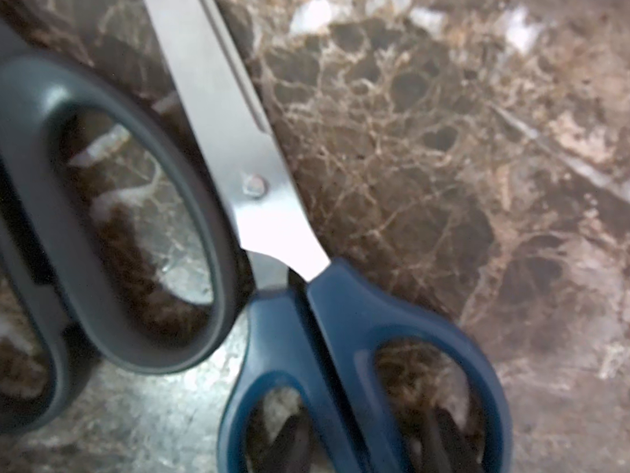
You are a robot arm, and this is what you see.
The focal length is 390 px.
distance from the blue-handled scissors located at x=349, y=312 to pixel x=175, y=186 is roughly 4.3 cm
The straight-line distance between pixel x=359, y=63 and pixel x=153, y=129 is 4.4 cm.
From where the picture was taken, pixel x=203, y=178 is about 8.4 cm away.
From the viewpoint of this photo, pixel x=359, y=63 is 8.1 cm away.
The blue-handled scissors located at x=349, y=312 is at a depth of 8.5 cm.
